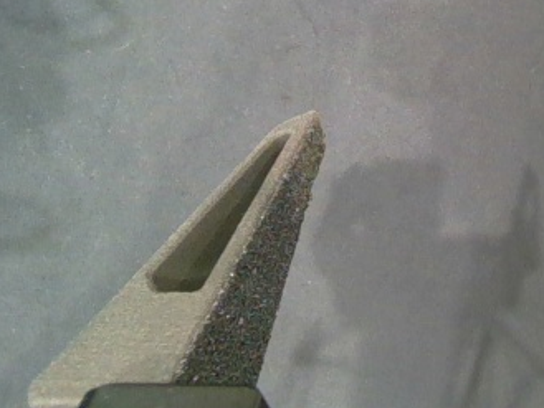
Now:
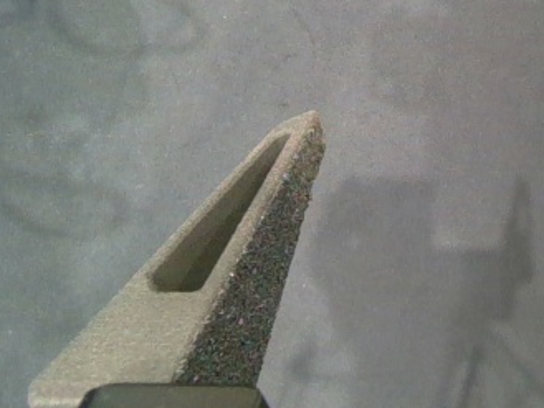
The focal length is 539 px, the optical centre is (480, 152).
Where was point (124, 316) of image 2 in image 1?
on the gripper
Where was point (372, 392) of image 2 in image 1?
[380, 389]
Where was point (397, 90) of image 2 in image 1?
[403, 81]
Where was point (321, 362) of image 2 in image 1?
[328, 359]
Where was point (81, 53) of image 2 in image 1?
[78, 46]
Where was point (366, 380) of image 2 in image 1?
[373, 377]
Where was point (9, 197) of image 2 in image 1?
[8, 194]
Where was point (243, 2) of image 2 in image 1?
out of view
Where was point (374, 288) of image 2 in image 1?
[381, 284]
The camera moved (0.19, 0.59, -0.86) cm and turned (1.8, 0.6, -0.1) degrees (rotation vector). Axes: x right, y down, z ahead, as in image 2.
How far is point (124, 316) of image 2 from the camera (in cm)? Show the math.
In image 1: it moves with the camera, so can't triangulate
Depth ≈ 7.2 cm
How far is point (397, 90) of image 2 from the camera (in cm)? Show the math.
In image 1: (403, 81)
Lens distortion: small
Without the rotation = (403, 81) rotated by (-1.8, -0.6, 0.1) degrees = (398, 98)
Disparity in y = 98 - 90 = 8 px, too small to triangulate
Depth ≈ 32.1 cm
